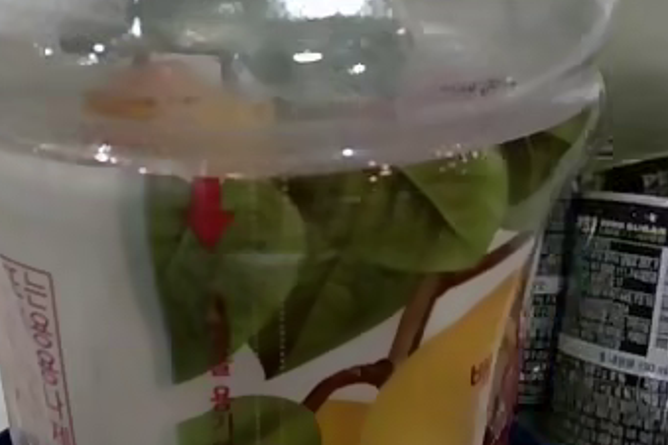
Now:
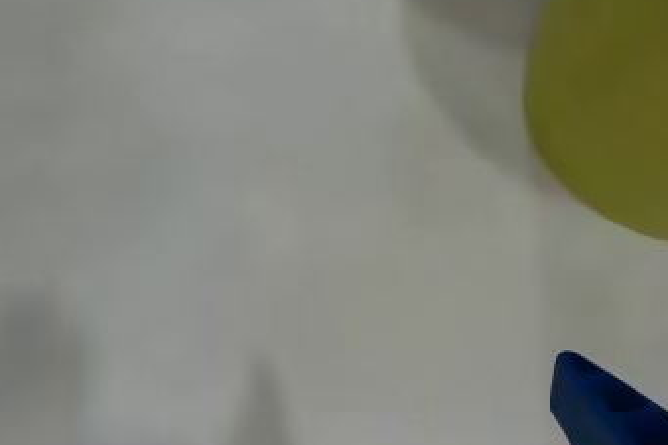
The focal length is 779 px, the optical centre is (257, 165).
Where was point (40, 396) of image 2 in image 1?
out of view
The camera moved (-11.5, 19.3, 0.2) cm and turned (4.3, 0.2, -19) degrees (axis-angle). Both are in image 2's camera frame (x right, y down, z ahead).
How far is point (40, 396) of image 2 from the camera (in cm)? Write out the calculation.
Same point in image 1: out of view, so can't triangulate
Depth by eye ≈ 34.6 cm
